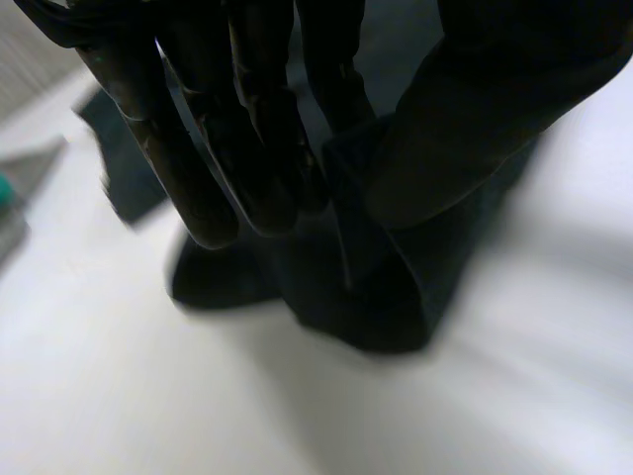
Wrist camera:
1. Give me the depth of the spot at (213, 457).
18.0 cm
2. What's the distance from my viewpoint to the spot at (163, 373)?
21.6 cm
3. How far is the spot at (62, 402) located from the spot at (563, 422)?
25.8 cm
4. Estimate the distance from the camera to the spot at (256, 336).
21.2 cm
5. Where along the depth axis is the spot at (592, 371), counting from the camera?
15.9 cm
6. Of the two, the spot at (62, 402) and the spot at (563, 422), which is closest to the camera?
the spot at (563, 422)
